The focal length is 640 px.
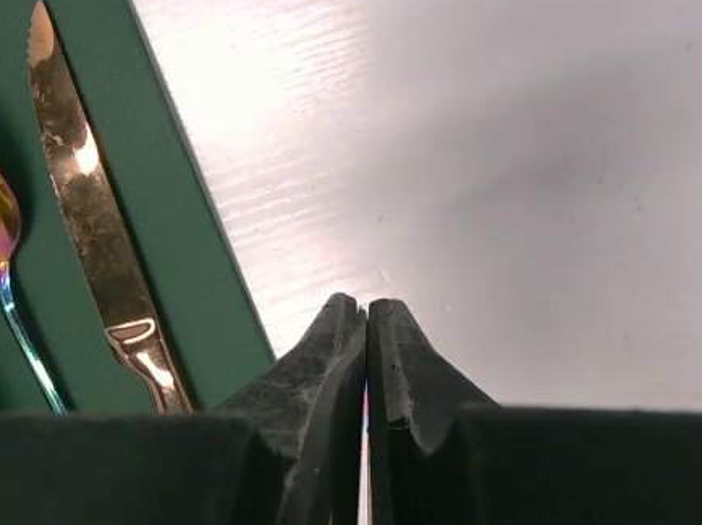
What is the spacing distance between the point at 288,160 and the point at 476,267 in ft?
0.237

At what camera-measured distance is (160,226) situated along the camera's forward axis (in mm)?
214

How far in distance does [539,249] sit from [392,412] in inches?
5.73

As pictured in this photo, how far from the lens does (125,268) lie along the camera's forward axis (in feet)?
0.711

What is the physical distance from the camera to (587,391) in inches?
8.96

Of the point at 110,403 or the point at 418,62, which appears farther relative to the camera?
the point at 110,403

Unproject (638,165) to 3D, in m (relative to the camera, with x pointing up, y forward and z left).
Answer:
(0.032, 0.202, -0.094)

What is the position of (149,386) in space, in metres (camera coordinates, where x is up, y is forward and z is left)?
(-0.044, 0.231, 0.071)

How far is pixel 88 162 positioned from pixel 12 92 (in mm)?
32

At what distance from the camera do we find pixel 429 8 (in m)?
0.191

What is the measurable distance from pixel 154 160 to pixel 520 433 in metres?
0.194

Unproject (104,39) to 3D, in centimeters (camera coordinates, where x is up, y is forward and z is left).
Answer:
(7.0, 19.7, 7.7)

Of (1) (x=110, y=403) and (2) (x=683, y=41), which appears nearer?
(2) (x=683, y=41)

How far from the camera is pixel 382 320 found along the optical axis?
0.122 m

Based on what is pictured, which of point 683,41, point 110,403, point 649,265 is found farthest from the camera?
point 110,403

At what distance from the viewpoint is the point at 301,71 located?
0.650 feet

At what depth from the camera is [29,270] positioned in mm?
221

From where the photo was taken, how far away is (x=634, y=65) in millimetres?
193

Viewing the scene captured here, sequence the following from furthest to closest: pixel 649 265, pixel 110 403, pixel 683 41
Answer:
pixel 110 403, pixel 649 265, pixel 683 41

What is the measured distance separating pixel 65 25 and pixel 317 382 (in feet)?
0.531

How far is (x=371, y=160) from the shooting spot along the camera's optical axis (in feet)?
0.675

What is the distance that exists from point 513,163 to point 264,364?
11.1 cm

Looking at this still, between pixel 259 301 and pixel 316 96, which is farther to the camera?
pixel 259 301
